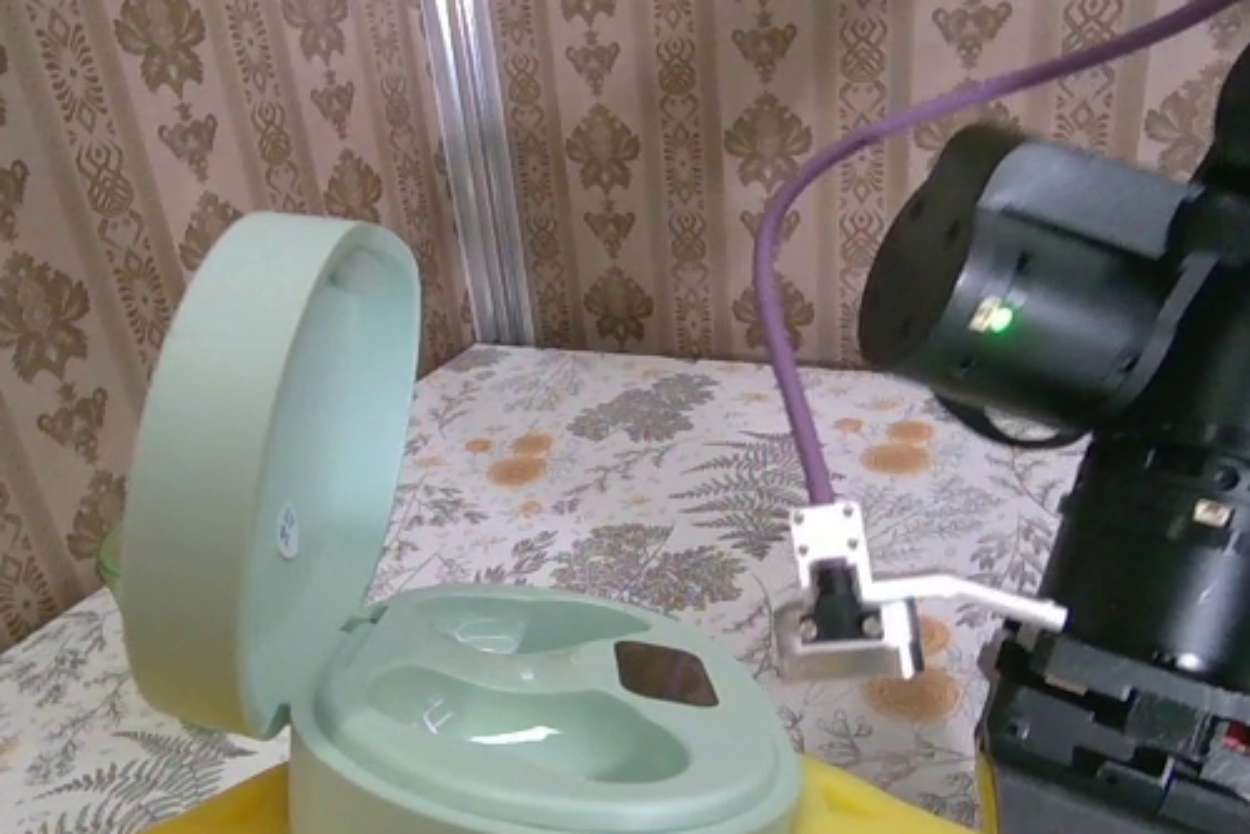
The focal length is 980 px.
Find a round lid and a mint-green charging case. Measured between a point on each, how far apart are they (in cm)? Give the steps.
Round lid: pixel (254, 597), depth ≈ 7.4 cm
Mint-green charging case: pixel (542, 785), depth ≈ 7.0 cm
Offset across the image ≈ 2.5 cm
Depth offset = 7.4 - 7.0 = 0.4 cm
Distance = √(offset across the image² + depth offset²) = √(2.5² + 0.4²) = 2.5 cm
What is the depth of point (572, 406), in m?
0.734
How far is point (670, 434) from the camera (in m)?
0.669
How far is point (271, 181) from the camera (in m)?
0.687
